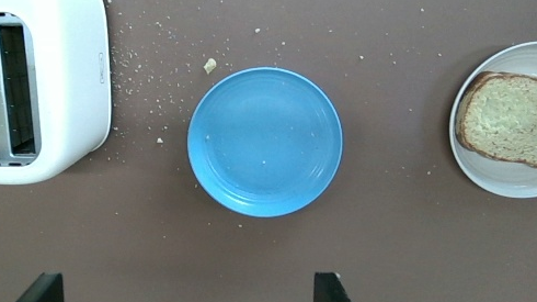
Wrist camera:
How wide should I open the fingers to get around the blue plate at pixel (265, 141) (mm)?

200 mm

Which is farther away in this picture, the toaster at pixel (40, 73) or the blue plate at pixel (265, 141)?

The blue plate

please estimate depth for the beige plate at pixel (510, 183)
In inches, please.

21.9 in

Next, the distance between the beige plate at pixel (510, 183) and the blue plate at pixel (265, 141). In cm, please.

32.8 cm

